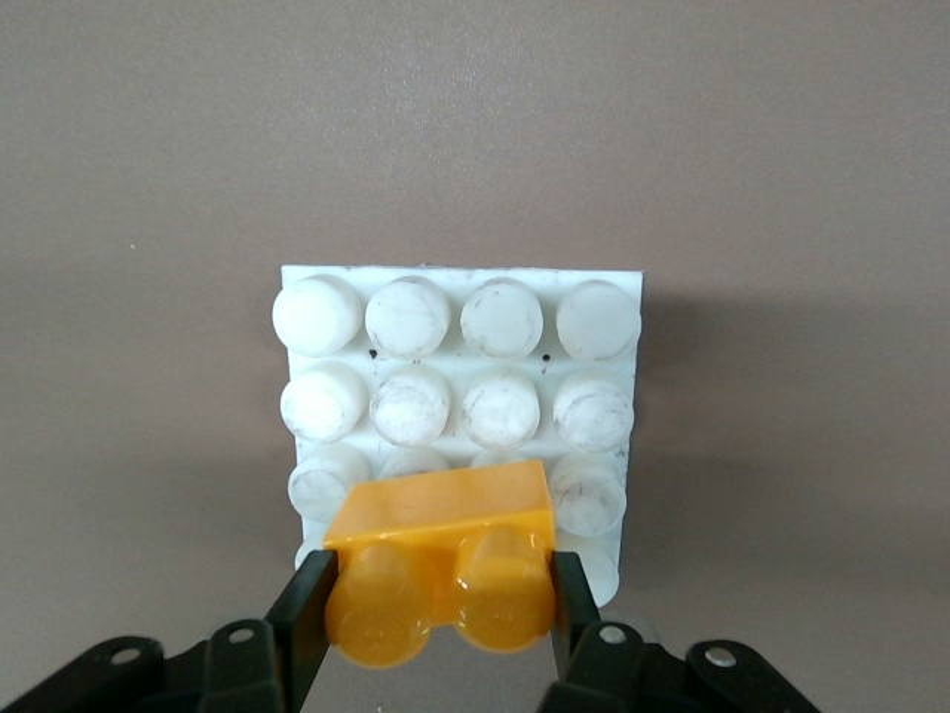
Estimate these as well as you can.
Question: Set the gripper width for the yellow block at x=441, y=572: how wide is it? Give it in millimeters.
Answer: 57 millimeters.

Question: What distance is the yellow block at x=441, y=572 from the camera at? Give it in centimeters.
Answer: 15.5 centimeters.

